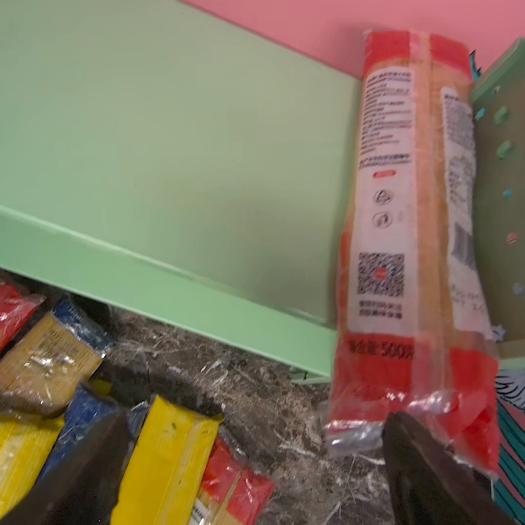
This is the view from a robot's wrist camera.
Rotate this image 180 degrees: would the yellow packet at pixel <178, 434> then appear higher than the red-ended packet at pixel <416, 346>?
yes
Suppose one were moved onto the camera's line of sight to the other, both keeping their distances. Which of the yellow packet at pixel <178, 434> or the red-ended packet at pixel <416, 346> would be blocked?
the yellow packet
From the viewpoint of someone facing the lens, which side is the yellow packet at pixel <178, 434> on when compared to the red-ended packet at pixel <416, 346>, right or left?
right
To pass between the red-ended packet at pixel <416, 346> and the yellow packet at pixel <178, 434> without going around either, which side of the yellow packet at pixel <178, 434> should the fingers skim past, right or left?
right
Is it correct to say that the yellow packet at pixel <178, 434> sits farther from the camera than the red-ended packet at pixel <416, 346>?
yes
